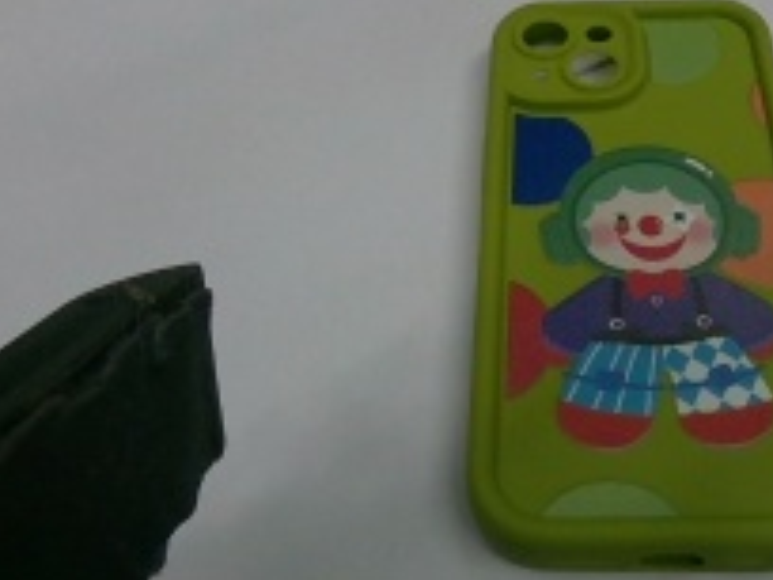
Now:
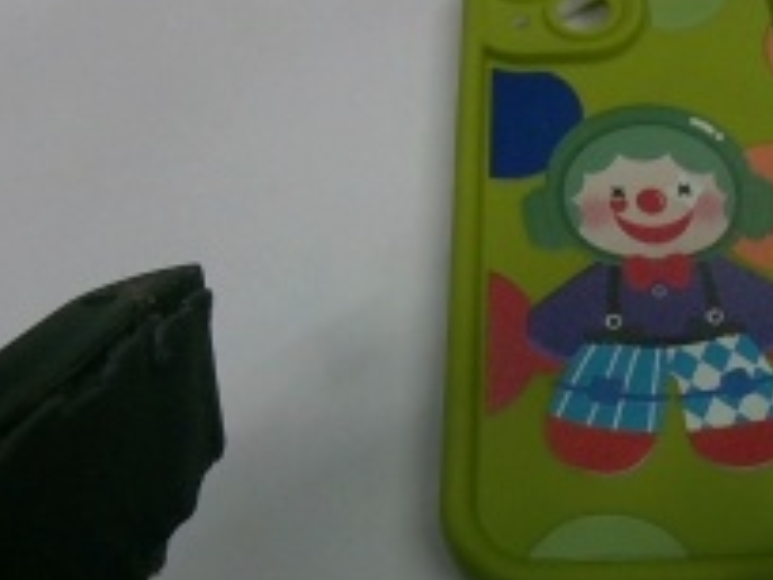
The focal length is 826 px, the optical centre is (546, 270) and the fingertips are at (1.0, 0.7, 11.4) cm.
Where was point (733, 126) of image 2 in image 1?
[721, 165]
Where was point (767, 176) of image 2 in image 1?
[750, 206]
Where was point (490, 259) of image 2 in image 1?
[511, 271]
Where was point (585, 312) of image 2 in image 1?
[592, 316]
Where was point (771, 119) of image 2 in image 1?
[754, 160]
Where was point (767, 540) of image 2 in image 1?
[745, 505]
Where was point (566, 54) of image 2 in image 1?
[579, 103]
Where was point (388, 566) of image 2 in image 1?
[417, 530]
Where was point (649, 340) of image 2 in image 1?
[647, 339]
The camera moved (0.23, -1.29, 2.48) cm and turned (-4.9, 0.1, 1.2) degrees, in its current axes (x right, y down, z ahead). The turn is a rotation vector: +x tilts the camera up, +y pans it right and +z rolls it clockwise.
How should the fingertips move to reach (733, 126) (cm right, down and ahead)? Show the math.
In image 1: (721, 165)
Lens distortion: small
Without the rotation = (721, 165) rotated by (4.9, -0.1, -1.2) degrees = (719, 89)
Shift in y = 89 - 126 = -37 px
Pixels from centre = 89 - 270 = -181 px
Depth = (focal length * move down - pixels from centre * move ahead) / shift = (826 * (-1.29) - (-181) * 2.48) / (-37) = (-1065.54 - (-448.88)) / (-37) = -616.66 / (-37) = 16.7 cm
Right of the camera = (x - centre x) * depth / focal length = (733 - 546) * 16.7 / 826 = 3.8 cm
Down from the camera = (y - centre y) * depth / focal length = (126 - 270) * 16.7 / 826 = -2.9 cm
From the fingertips = (right, down, depth) - fingertips = (3.8, -2.9, 16.7) - (1.0, 0.7, 11.4) = (2.8, -3.6, 5.3) cm
Is that point where the fingertips would close? no
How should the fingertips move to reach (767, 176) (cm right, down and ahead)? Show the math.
In image 1: (750, 206)
Lens distortion: small
Without the rotation = (750, 206) rotated by (4.9, -0.1, -1.2) degrees = (748, 130)
Shift in y = 130 - 176 = -46 px
Pixels from centre = 130 - 270 = -140 px
Depth = (focal length * move down - pixels from centre * move ahead) / shift = (826 * (-1.29) - (-140) * 2.48) / (-46) = (-1065.54 - (-347.2)) / (-46) = -718.34 / (-46) = 15.6 cm
Right of the camera = (x - centre x) * depth / focal length = (767 - 546) * 15.6 / 826 = 4.2 cm
Down from the camera = (y - centre y) * depth / focal length = (176 - 270) * 15.6 / 826 = -1.8 cm
From the fingertips = (right, down, depth) - fingertips = (4.2, -1.8, 15.6) - (1.0, 0.7, 11.4) = (3.2, -2.5, 4.2) cm
Is that point where the fingertips would close? no
